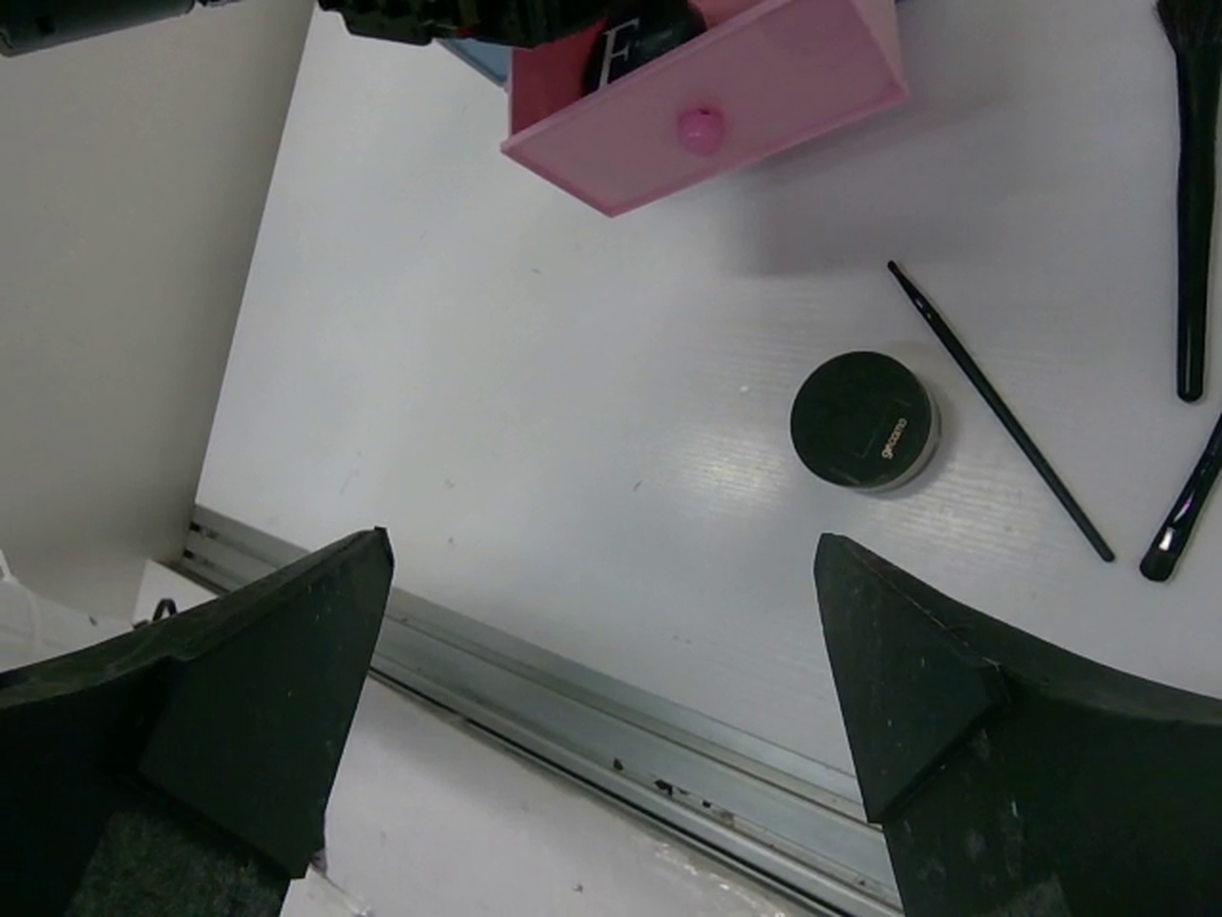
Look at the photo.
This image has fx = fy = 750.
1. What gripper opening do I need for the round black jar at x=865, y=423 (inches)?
2.6 in
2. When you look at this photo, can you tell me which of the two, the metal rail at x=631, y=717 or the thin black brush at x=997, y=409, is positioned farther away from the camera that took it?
the metal rail
